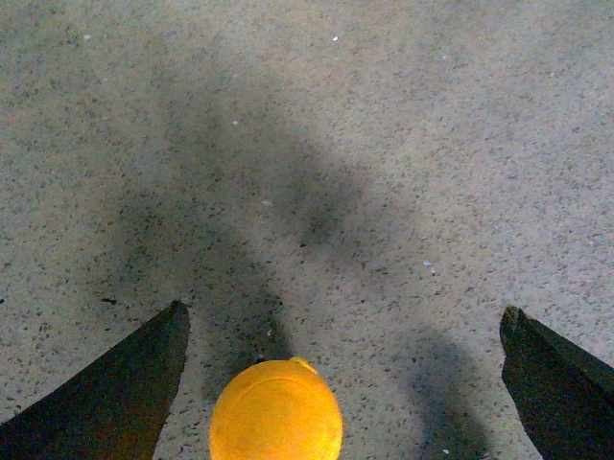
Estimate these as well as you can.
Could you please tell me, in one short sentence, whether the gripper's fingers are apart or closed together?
The gripper's fingers are apart.
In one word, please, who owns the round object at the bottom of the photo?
Unknown
distance camera point column 41, row 19
I need it in millimetres.
240
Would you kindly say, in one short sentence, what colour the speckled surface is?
The speckled surface is grey.
